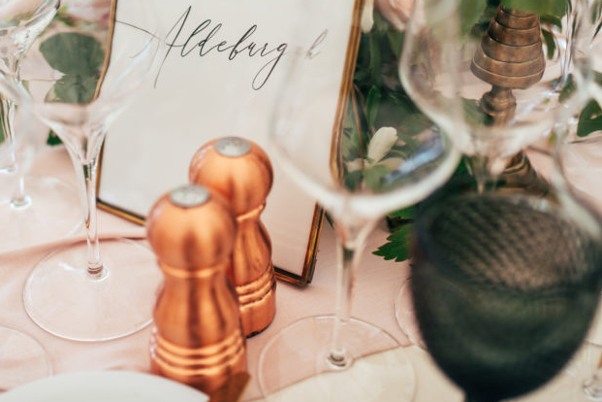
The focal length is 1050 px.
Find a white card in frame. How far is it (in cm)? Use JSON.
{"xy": [233, 22], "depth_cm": 49.6}
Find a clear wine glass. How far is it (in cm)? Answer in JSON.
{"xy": [91, 102], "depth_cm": 48.5}
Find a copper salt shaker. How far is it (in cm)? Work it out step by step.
Location: (194, 290)
Edges: (188, 184), (202, 389)
Span in the image = sqrt((202 - 188)**2 + (389 - 184)**2) = 205 px
Actual span ~ 8.3 cm
Distance from the camera = focal length * actual span / span in the image = 1050 * 8.3 / 205 = 42.5 cm
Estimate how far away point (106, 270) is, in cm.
51.7
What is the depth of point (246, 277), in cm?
46.5
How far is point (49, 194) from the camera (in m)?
0.574
